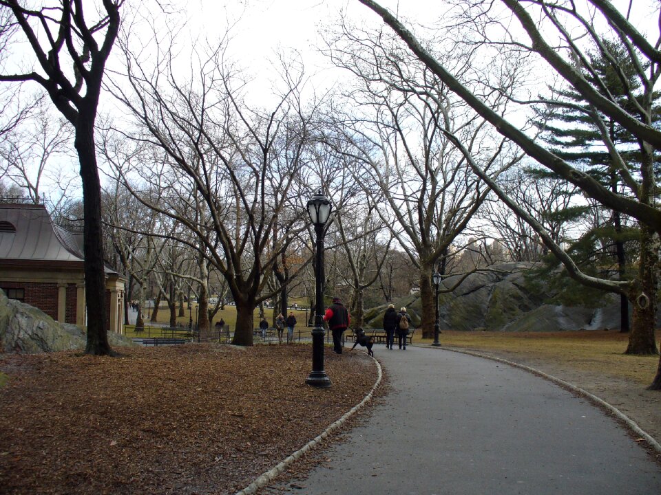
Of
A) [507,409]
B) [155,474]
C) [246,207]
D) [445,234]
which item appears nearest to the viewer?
[155,474]

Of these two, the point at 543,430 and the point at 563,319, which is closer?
the point at 543,430

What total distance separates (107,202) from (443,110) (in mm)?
24155

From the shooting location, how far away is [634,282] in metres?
18.9

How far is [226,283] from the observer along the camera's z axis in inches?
2055

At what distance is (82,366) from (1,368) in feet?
4.30

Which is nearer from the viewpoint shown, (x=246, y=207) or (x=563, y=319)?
(x=246, y=207)

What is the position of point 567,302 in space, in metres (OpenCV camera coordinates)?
(13.04, 3.06, 32.12)

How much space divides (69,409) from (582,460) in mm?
6063

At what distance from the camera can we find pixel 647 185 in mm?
18000

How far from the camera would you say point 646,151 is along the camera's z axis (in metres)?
18.3

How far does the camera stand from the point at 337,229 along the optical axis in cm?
3794

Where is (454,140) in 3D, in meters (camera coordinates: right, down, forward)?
(3.51, -3.02, 16.44)

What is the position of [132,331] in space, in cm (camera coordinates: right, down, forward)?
(-1556, 663, 4578)

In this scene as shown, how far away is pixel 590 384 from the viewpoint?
12211 mm

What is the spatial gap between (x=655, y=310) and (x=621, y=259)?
566 inches

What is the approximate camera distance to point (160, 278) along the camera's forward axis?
2101 inches

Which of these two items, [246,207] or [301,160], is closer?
[246,207]

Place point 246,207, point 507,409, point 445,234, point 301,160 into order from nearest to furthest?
point 507,409 → point 246,207 → point 301,160 → point 445,234

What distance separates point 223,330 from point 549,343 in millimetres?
18420

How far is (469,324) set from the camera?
43.0m

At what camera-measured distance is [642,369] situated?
15000 mm

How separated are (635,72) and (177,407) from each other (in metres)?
20.5
